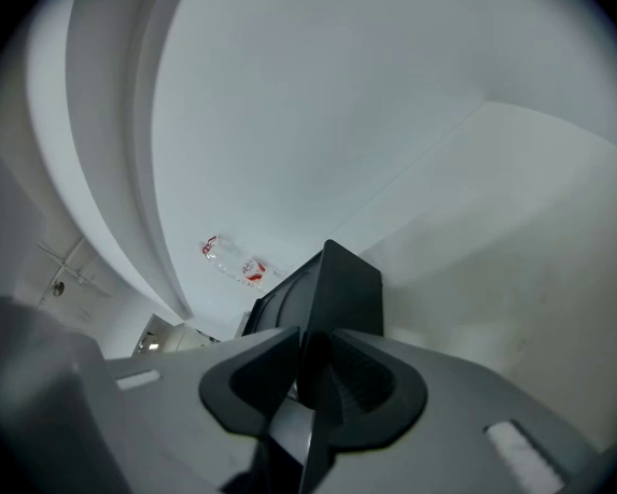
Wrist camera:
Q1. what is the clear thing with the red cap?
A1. it's a clear plastic bottle with a red and white label.

Q2. depth of the spot at (346, 292)
Tell me briefly.
A2. The depth of the spot at (346, 292) is 134 mm.

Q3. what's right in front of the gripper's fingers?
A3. a black, box-like object is just past the fingers.

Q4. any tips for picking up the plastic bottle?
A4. grip it gently around the middle so it doesn't crumple.

Q5. Which one is more in the foreground, the spot at (364, 254) or the spot at (454, 198)? Use a full sentence.
A5. When the spot at (364, 254) and the spot at (454, 198) are compared by distance to the camera, the closer is the spot at (454, 198).

